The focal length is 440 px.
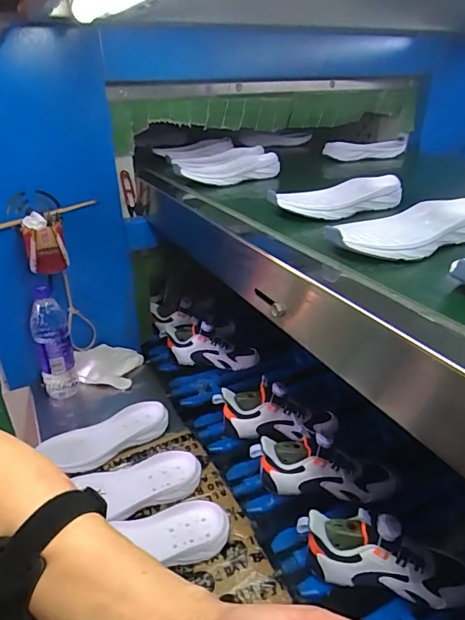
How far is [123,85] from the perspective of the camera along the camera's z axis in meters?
0.793

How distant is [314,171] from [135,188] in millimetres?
412

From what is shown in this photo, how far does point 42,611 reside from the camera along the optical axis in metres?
0.245

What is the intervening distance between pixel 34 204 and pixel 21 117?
7.72 inches

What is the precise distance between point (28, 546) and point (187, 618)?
0.328 ft

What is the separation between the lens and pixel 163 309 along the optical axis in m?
1.095

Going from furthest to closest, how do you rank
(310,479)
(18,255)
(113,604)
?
(18,255) > (310,479) > (113,604)

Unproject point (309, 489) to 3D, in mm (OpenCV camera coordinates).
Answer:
(117, 275, 673)

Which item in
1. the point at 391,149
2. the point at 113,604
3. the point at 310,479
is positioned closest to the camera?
the point at 113,604

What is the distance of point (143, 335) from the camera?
39.95 inches

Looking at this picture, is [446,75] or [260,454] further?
[446,75]

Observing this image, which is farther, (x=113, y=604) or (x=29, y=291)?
(x=29, y=291)

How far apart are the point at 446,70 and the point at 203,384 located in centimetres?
95.5

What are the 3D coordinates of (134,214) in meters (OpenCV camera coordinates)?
(-0.200, -0.196, 0.902)

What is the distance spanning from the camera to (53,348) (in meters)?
0.809

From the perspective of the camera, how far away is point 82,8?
0.596m

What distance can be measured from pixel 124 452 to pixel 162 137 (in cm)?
78.1

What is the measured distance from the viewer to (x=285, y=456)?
66.9 cm

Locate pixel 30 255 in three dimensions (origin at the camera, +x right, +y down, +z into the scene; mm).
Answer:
(-348, -93, 757)

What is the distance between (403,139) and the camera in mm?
1088

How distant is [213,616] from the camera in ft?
0.767

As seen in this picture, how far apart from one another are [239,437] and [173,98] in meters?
0.650

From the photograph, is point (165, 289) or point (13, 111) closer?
point (13, 111)
